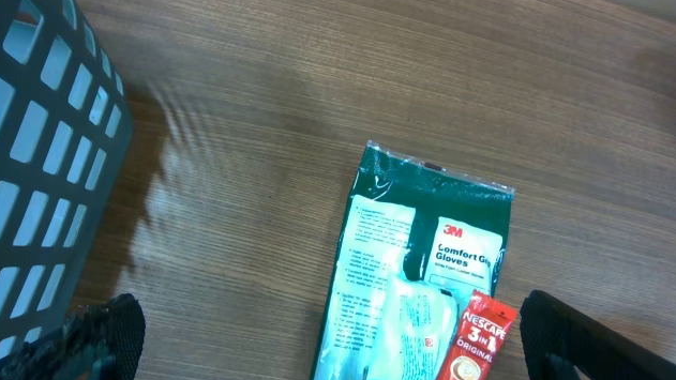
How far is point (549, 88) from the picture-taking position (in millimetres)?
343

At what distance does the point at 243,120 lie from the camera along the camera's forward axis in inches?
11.53

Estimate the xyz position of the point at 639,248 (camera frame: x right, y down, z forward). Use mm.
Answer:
(281, 55, 319)

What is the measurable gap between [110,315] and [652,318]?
0.413m

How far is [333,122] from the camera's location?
0.996ft

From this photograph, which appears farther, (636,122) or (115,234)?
(636,122)

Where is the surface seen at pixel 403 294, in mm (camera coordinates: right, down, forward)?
(45, 72, 237)

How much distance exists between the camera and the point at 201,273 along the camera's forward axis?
0.864 feet

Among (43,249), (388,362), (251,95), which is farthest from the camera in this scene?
(251,95)

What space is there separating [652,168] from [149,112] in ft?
1.552

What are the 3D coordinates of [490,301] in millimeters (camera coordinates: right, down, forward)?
(104, 76, 235)

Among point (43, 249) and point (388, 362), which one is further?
point (388, 362)

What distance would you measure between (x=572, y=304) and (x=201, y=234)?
31.8 centimetres

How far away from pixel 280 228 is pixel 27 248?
15.2cm

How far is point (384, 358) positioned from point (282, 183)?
5.95 inches

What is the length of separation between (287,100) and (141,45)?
0.431 feet

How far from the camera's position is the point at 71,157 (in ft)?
0.618

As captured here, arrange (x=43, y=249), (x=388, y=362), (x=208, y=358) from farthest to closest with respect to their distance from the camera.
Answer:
(x=208, y=358), (x=388, y=362), (x=43, y=249)

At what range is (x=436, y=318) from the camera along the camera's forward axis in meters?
0.233

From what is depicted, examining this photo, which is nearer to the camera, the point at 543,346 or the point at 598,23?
the point at 543,346

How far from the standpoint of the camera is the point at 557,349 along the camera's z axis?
0.269ft

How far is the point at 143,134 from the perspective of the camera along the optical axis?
279 millimetres

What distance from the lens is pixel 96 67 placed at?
0.196 metres
